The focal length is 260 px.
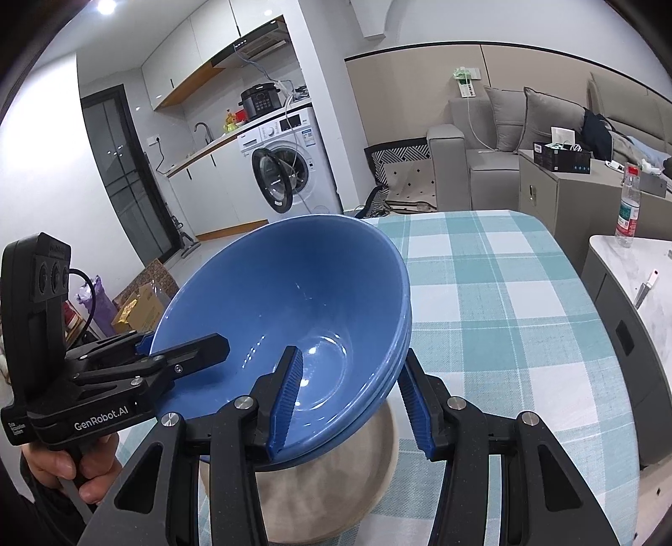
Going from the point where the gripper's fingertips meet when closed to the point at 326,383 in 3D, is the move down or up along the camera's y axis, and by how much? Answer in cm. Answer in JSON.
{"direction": "down", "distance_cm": 2.5}

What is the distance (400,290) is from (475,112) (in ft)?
6.109

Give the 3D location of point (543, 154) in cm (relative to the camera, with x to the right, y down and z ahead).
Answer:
(58.6, -40.7, 51.9)

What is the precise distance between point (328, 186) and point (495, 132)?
1232mm

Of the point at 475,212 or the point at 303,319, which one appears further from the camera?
the point at 475,212

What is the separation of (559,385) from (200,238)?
9.866 ft

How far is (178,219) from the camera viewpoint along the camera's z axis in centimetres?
222.4

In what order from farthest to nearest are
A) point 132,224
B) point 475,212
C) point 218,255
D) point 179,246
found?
point 179,246, point 132,224, point 475,212, point 218,255

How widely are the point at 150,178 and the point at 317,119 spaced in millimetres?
1856

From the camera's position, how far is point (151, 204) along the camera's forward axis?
1927 mm

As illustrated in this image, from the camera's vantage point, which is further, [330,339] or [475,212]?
[475,212]

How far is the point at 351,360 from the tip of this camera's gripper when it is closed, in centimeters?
3.7

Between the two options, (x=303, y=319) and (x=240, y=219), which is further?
(x=240, y=219)

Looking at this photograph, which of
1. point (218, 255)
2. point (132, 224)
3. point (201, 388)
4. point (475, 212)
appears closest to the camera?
point (201, 388)

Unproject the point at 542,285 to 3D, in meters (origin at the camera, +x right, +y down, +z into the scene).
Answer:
(0.275, -0.007, 0.286)

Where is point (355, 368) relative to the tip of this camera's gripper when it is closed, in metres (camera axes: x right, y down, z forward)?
(0.004, 0.012, 0.027)

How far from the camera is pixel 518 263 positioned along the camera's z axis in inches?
13.25

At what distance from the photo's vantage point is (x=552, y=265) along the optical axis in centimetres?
30.9

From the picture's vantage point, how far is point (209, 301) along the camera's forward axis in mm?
183

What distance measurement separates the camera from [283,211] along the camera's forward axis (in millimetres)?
1580

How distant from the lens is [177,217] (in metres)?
2.210

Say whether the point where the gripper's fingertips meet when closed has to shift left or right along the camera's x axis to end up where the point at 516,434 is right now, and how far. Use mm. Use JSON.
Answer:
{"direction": "right", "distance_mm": 52}

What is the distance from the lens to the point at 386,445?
0.584 ft

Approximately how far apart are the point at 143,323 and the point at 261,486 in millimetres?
1378

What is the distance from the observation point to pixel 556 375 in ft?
0.622

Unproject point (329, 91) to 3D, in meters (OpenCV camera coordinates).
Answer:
(-0.112, -1.194, 1.197)

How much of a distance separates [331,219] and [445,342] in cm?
19.2
